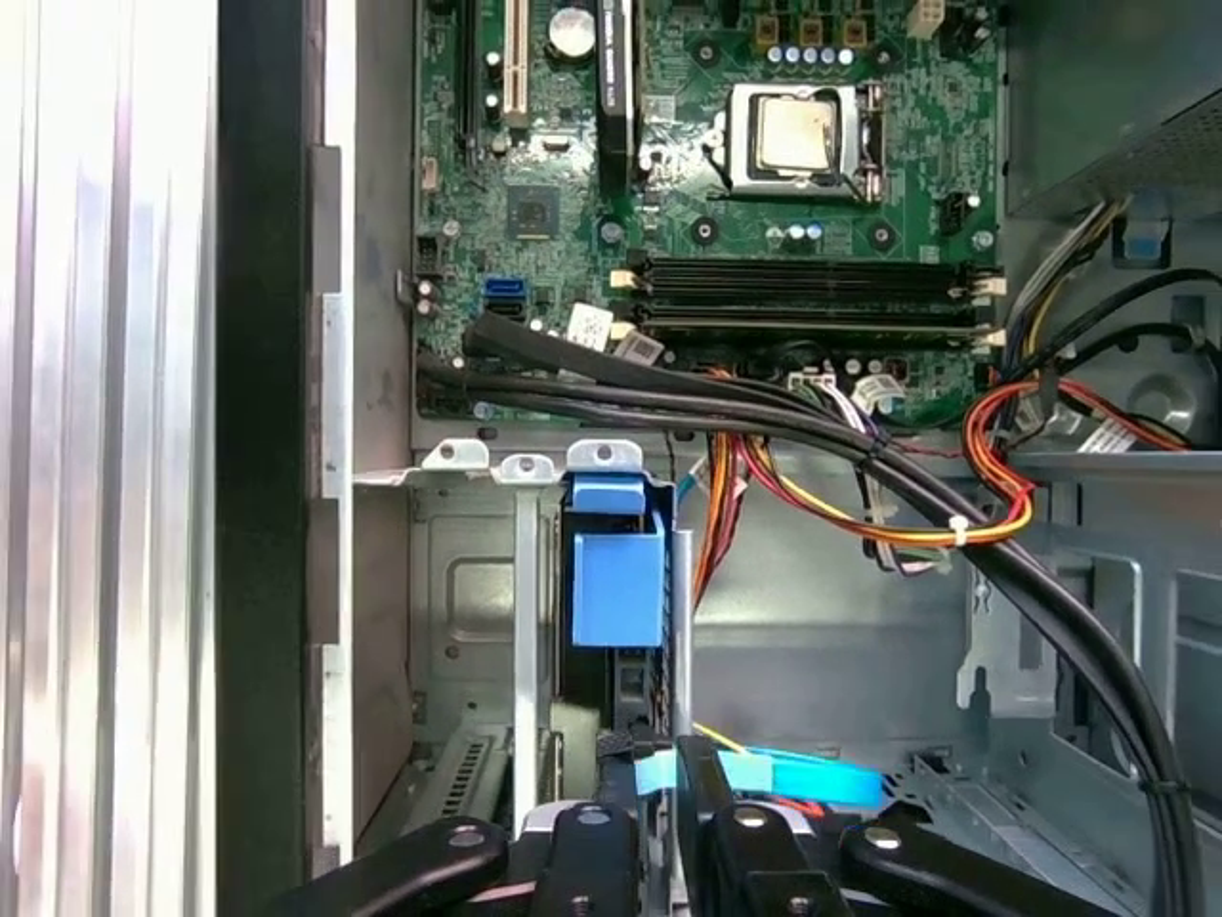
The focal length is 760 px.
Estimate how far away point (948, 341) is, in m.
0.31
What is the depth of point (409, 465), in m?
0.32
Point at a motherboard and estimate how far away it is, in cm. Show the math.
Position in the image: (745, 186)
Endpoints: (417, 213), (997, 213)
Span in pixels = 997 - 417 = 580 px
True span ≈ 24.8 cm
Depth = focal length · true span / span in pixels = 760 · 24.8 / 580 = 32.5 cm
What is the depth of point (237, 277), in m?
0.16
